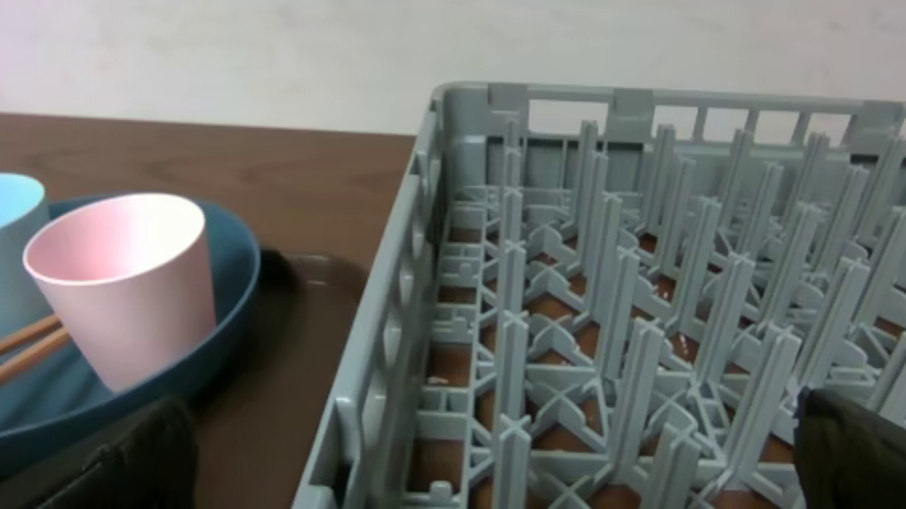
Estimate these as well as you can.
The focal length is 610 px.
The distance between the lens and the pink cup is three hundred ten millimetres.
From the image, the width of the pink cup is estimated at seventy-two millimetres.
